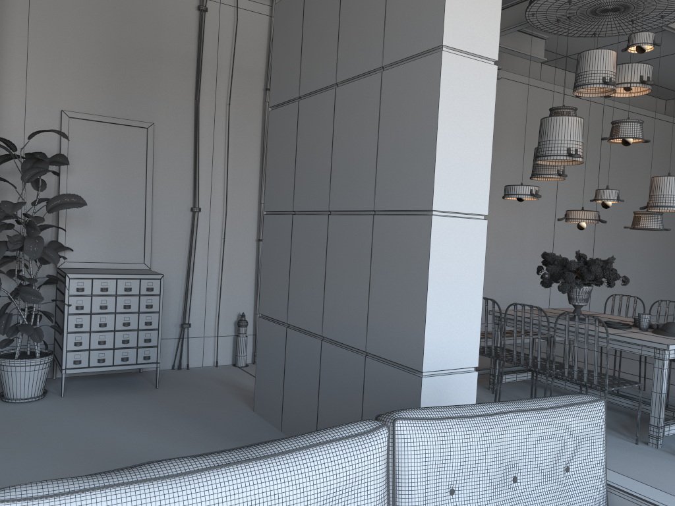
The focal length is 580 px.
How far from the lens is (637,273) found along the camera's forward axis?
10.1 metres

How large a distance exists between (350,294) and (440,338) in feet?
2.39

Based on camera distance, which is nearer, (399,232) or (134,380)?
(399,232)

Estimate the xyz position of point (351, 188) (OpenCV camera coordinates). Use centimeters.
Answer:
(8, -39, 357)

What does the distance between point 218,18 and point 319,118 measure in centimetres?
277

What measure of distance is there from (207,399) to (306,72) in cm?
281

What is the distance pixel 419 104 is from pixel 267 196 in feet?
6.17

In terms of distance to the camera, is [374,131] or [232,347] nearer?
[374,131]

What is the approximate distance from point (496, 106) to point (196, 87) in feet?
14.1

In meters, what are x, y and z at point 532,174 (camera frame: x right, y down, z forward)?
(1.91, -0.77, 5.74)

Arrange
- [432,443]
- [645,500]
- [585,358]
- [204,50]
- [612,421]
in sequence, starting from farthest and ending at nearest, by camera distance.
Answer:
[204,50] > [612,421] > [585,358] > [645,500] > [432,443]

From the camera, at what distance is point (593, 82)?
4.86 meters

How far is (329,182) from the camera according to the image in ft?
12.5

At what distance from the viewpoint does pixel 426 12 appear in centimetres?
301

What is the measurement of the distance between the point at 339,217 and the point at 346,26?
1203 millimetres

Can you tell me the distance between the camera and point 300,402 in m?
4.04

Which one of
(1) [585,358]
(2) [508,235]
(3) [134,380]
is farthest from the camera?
(2) [508,235]

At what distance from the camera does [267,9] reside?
627cm

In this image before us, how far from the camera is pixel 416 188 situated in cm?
304

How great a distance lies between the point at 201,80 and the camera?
5.94 metres

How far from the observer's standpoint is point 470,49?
9.83 ft

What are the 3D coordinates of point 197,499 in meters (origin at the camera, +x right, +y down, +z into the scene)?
(-0.32, 0.56, 1.33)

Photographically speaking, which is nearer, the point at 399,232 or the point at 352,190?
the point at 399,232
